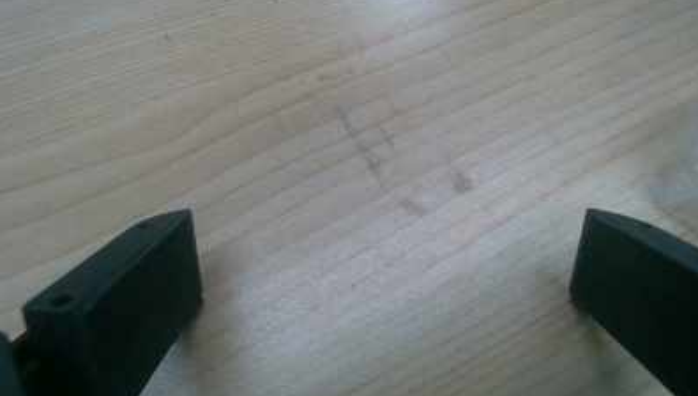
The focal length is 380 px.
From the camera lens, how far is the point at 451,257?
0.358 ft

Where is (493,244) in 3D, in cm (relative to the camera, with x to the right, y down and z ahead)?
(4.2, 1.4, 11.1)

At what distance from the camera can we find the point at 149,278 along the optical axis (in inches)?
2.65

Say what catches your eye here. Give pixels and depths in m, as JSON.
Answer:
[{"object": "plastic wrap", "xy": [690, 156], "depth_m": 0.114}]

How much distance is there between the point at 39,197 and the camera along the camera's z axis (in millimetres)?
114

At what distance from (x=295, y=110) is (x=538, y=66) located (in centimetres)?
8.8

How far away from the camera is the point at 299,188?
0.386ft

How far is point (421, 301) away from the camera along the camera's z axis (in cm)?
10.4

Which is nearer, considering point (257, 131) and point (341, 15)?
point (257, 131)

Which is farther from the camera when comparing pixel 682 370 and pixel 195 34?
pixel 195 34

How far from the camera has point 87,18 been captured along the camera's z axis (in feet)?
0.47

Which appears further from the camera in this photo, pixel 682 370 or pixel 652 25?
pixel 652 25

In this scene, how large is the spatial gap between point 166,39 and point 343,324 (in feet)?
0.39

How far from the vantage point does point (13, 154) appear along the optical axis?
0.12 meters

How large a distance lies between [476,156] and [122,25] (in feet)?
0.45

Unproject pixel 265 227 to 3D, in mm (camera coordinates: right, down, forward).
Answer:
(-24, 9, 112)

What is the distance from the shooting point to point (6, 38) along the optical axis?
139 mm

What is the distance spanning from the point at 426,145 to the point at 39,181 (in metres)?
0.12
